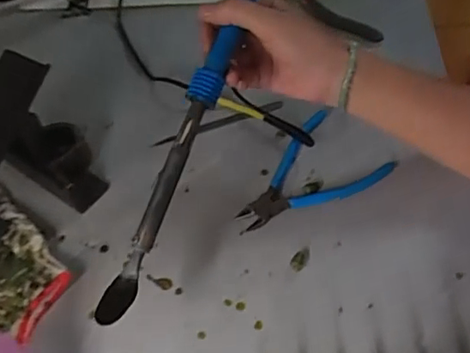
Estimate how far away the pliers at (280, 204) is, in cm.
50.1
